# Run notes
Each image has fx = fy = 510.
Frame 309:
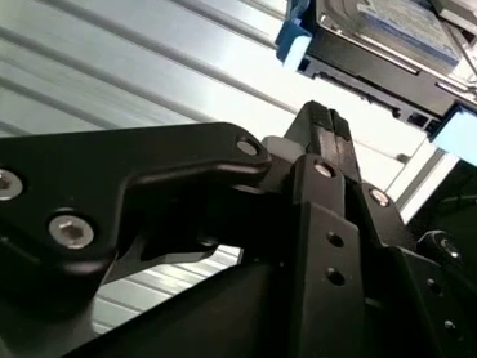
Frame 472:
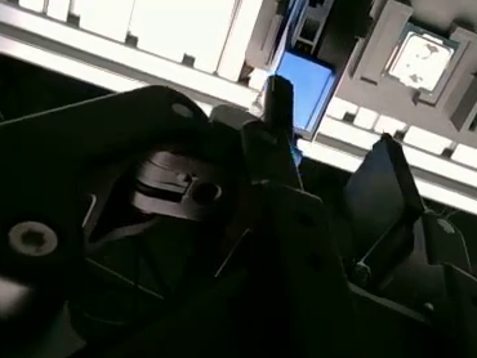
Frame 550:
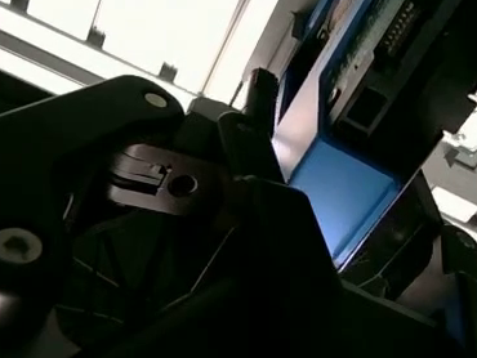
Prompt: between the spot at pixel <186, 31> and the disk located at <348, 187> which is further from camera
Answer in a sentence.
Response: As for the spot at pixel <186, 31> and the disk located at <348, 187>, the farther away is the spot at pixel <186, 31>.

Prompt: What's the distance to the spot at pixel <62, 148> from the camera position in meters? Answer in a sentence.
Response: The spot at pixel <62, 148> sits 0.085m from the camera.

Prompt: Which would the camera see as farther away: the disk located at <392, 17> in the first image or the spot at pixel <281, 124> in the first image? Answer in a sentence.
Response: For the disk located at <392, 17> in the first image versus the spot at pixel <281, 124> in the first image, the deeper object is the spot at pixel <281, 124> in the first image.

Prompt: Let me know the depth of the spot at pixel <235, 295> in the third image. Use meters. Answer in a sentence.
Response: The z-distance from the camera to the spot at pixel <235, 295> in the third image is 0.080m.

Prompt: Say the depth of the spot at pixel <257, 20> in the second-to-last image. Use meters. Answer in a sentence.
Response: The spot at pixel <257, 20> in the second-to-last image is at a depth of 0.330m.

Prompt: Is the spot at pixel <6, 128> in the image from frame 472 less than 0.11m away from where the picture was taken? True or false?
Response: true

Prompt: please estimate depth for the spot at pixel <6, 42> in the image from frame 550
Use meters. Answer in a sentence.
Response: Judging by eye, the spot at pixel <6, 42> in the image from frame 550 is 0.275m from the camera.

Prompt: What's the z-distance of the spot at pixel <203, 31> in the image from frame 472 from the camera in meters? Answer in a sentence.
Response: The estimated depth of the spot at pixel <203, 31> in the image from frame 472 from the camera is 0.341m.

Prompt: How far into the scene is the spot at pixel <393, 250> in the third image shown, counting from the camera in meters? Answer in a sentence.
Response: In camera coordinates, the spot at pixel <393, 250> in the third image shown has a depth of 0.125m.

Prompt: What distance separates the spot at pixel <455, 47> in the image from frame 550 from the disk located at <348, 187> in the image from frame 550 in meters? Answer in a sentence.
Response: The disk located at <348, 187> in the image from frame 550 lies at a distance from the spot at pixel <455, 47> in the image from frame 550 of about 0.036m.

